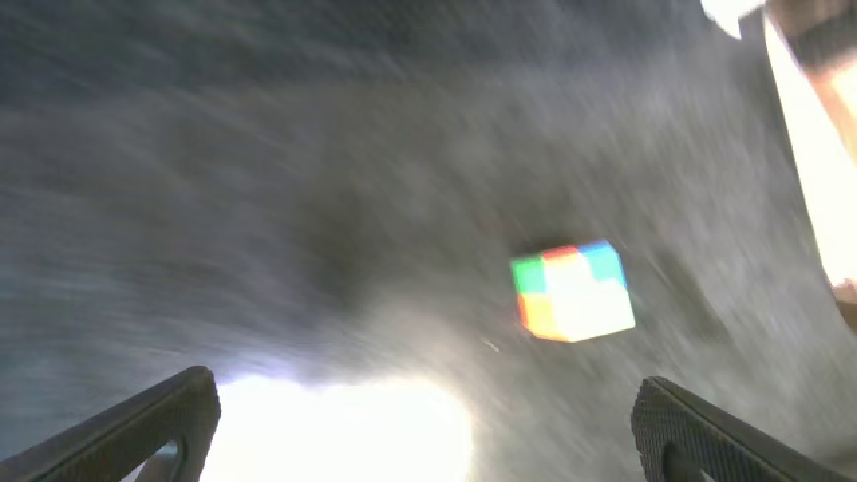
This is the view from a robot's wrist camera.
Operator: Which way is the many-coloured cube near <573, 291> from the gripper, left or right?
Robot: The many-coloured cube near <573, 291>? right.
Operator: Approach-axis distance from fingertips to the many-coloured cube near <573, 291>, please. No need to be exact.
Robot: Around 16 cm to go.
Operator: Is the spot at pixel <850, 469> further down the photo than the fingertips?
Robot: Yes.
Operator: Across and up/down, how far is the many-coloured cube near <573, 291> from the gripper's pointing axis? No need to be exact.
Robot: The gripper should go 9 cm to the right and 8 cm down.
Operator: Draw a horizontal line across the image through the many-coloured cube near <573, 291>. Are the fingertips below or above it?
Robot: In the image, the fingertips are below the many-coloured cube near <573, 291>.
